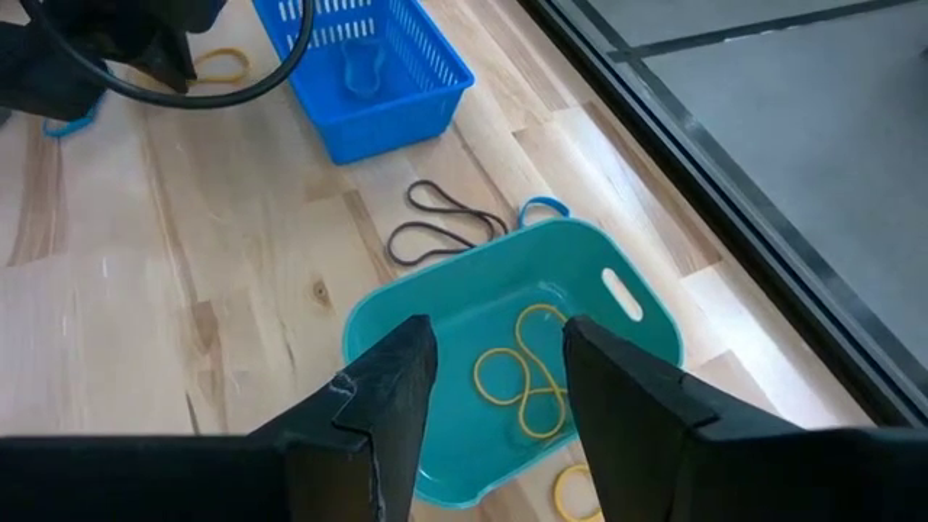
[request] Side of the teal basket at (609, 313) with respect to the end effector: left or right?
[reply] Aligning the TCP with the teal basket at (609, 313) requires a shift to the right.
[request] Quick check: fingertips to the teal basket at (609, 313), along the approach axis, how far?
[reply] Moving straight along its axis, the tool tip reaches the level of the teal basket at (609, 313) after 14.9 centimeters.
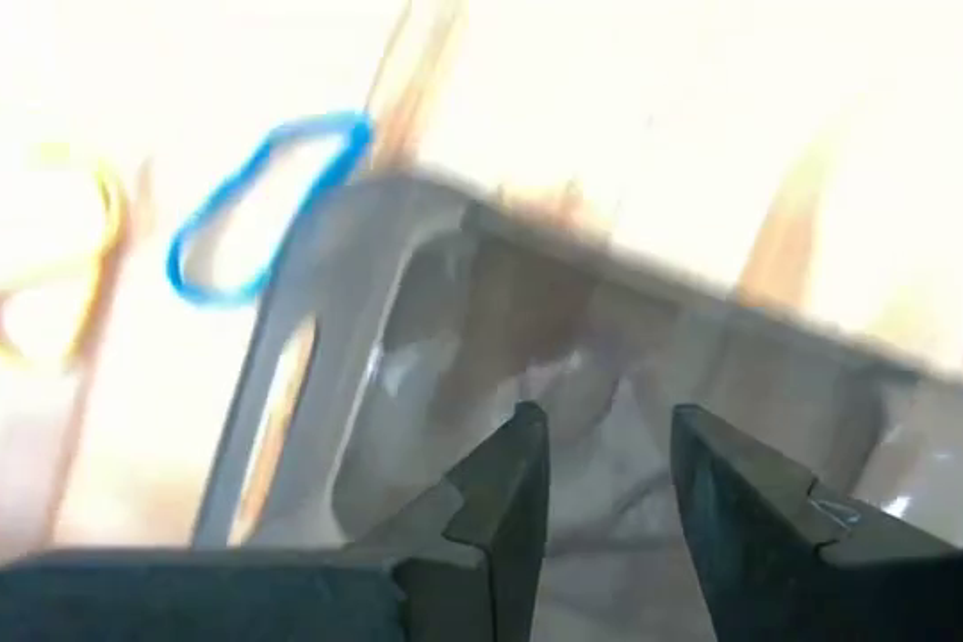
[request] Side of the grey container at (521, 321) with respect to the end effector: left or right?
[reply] Aligning the TCP with the grey container at (521, 321) requires a shift to the left.
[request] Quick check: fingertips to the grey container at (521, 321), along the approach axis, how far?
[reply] Moving straight along its axis, the tool tip reaches the level of the grey container at (521, 321) after 8.4 centimeters.
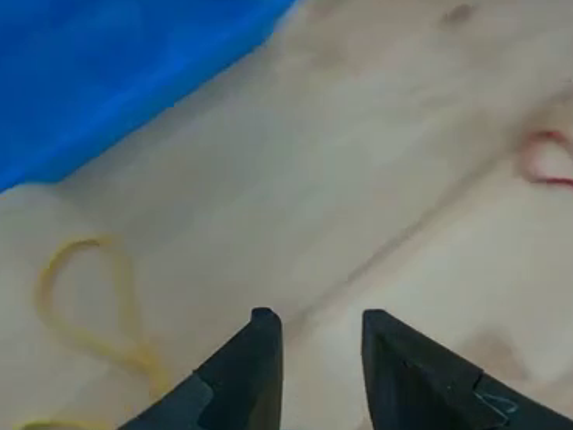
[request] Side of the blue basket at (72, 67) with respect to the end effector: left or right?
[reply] Aligning the TCP with the blue basket at (72, 67) requires a shift to the left.
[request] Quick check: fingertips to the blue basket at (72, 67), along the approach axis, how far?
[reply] Moving straight along its axis, the tool tip reaches the level of the blue basket at (72, 67) after 13.5 centimeters.
